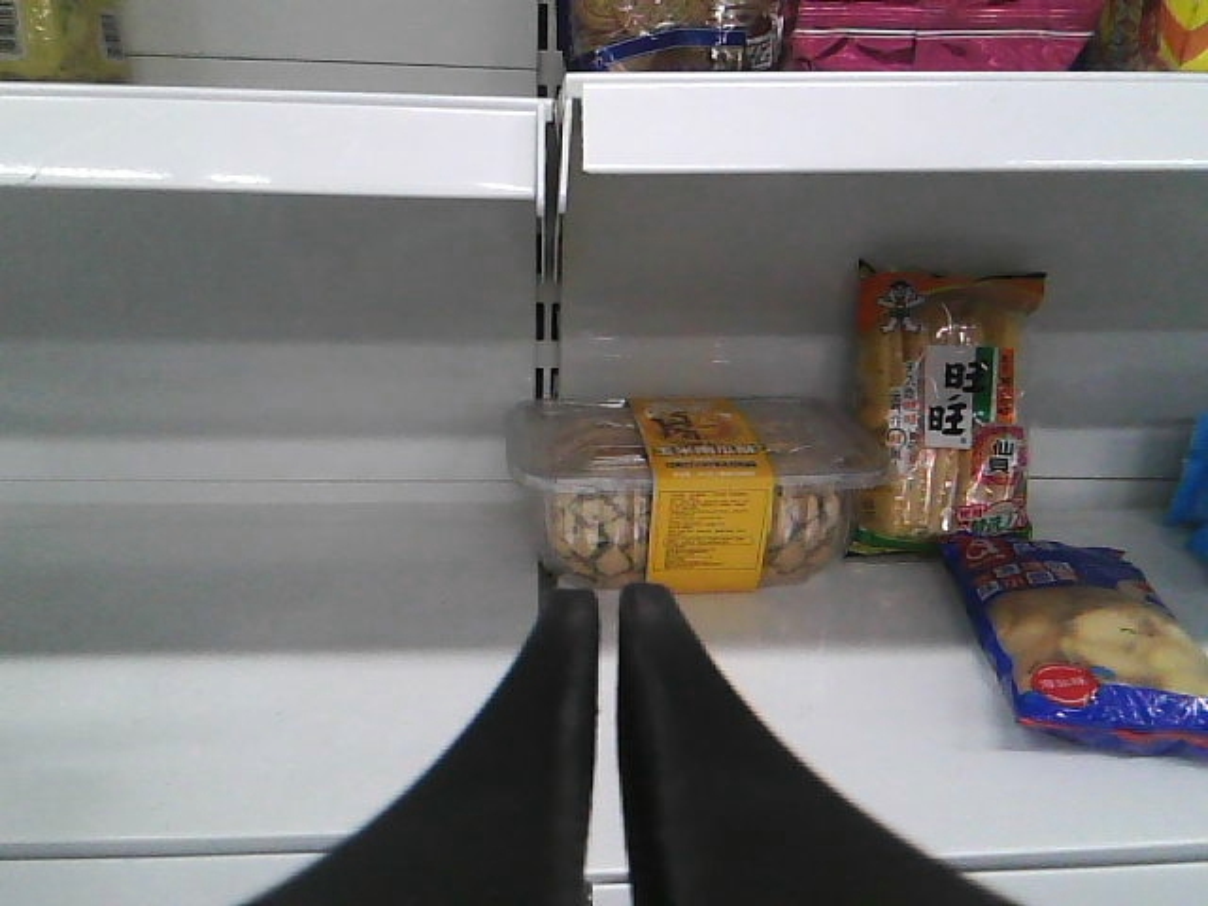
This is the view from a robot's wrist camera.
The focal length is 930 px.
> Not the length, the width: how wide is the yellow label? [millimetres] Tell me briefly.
I'd put it at 73 millimetres.
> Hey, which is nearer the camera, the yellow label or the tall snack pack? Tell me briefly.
The closer one is the yellow label.
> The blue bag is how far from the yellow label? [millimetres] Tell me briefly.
About 217 millimetres apart.
